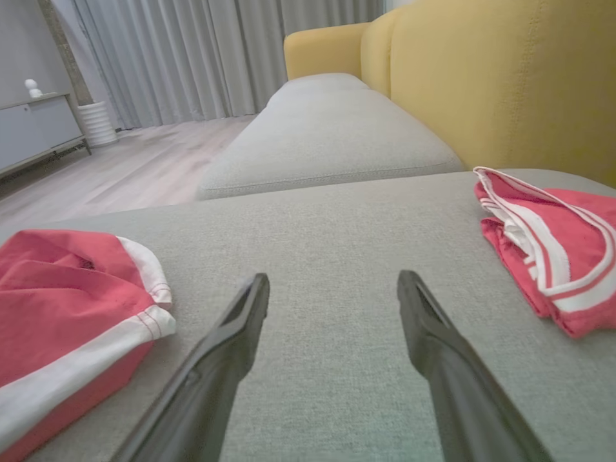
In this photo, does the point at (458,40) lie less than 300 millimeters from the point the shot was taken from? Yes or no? no
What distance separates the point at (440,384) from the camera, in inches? Approximately 2.7 inches.
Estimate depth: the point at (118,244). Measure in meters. About 0.250 meters.
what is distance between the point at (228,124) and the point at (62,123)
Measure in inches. About 51.6 inches, straight-line.
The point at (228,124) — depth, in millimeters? Depth: 3237 millimeters.
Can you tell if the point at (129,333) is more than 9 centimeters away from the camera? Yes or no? yes
